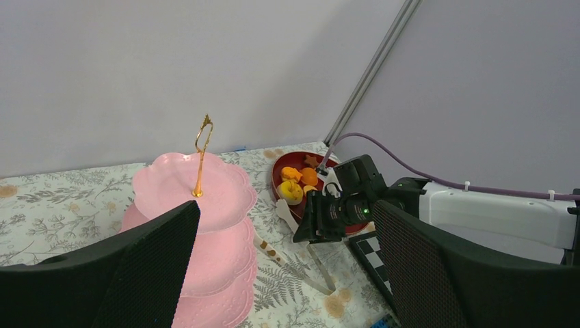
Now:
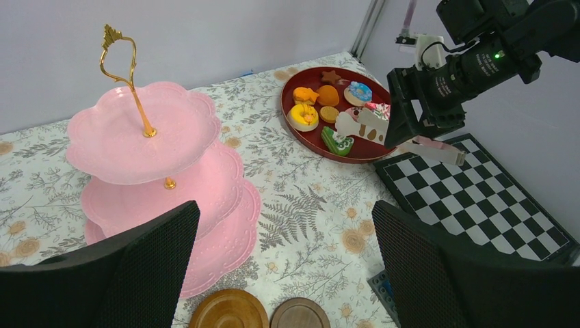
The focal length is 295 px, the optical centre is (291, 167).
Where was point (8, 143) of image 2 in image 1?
[13, 187]
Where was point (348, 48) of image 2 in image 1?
[322, 139]
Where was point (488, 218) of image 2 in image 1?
hidden
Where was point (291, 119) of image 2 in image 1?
[281, 193]
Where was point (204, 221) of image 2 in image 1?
[222, 275]
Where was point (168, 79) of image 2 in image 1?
[176, 146]
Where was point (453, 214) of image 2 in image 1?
hidden
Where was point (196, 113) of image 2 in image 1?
[233, 181]
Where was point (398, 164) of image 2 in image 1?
[367, 240]
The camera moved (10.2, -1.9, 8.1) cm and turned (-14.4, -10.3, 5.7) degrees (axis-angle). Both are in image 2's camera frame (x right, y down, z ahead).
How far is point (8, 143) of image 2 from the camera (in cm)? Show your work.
In image 1: (13, 187)
Lens distortion: small
Corrected for the turn = (13, 187) rotated by (14.4, 10.3, -5.7) degrees = (98, 136)
Parallax in x = 98 - 8 = 90 px
Pixels from centre = 98 - 291 = -193 px
Depth = (focal length × move right - pixels from centre × move ahead) / parallax = (295 × 10.2 - (-193) × 8.1) / 90 = (3009 - (-1563.3)) / 90 = 4572.3 / 90 = 50.8 cm
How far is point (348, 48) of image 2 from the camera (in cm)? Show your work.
In image 1: (322, 139)
Lens distortion: small
Corrected for the turn = (322, 139) rotated by (14.4, 10.3, -5.7) degrees = (374, 52)
Parallax in x = 374 - 348 = 26 px
Pixels from centre = 374 - 291 = 83 px
Depth = (focal length × move right - pixels from centre × move ahead) / parallax = (295 × 10.2 - 83 × 8.1) / 26 = (3009 - 672.3) / 26 = 2336.7 / 26 = 89.9 cm
